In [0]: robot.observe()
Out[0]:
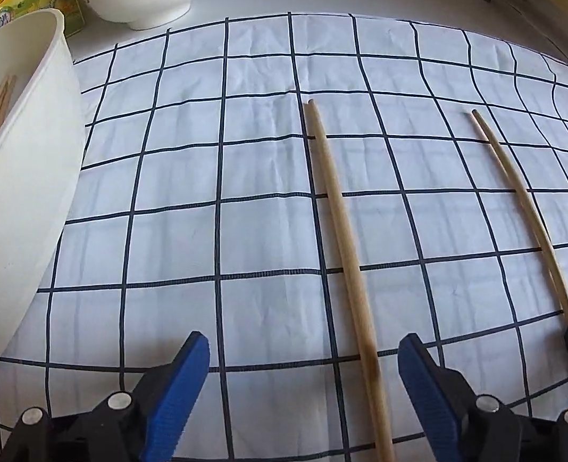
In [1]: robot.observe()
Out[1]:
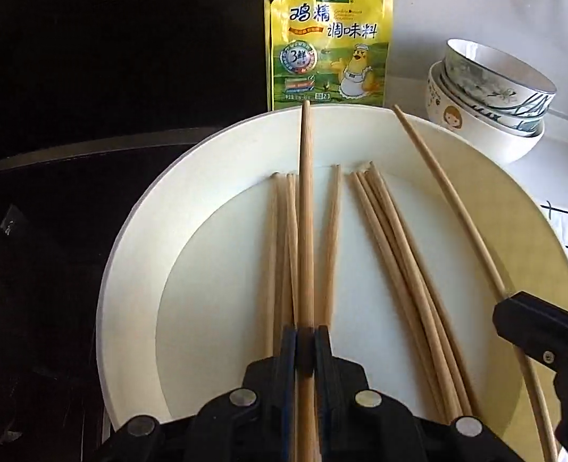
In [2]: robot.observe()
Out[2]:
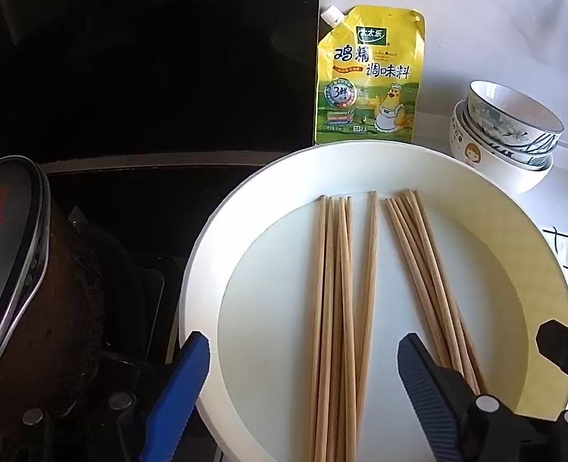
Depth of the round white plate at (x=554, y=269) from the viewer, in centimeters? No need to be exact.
20 cm
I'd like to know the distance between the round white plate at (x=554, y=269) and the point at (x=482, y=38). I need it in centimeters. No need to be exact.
28 cm
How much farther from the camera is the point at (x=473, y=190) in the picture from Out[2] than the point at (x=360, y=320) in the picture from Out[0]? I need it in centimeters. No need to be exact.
13 cm
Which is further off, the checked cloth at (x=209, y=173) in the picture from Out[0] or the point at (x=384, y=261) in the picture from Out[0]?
the checked cloth at (x=209, y=173) in the picture from Out[0]
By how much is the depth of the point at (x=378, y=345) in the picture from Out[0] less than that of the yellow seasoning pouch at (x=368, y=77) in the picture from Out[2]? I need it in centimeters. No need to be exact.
21 cm
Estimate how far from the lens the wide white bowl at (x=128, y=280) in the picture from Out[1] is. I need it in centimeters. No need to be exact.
17 cm
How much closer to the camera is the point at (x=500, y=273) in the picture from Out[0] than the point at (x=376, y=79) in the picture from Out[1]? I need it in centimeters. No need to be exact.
18 cm
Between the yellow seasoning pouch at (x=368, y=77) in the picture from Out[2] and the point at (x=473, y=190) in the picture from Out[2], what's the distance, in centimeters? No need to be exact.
18 cm
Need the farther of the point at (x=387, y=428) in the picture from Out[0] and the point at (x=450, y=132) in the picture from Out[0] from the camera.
the point at (x=450, y=132) in the picture from Out[0]
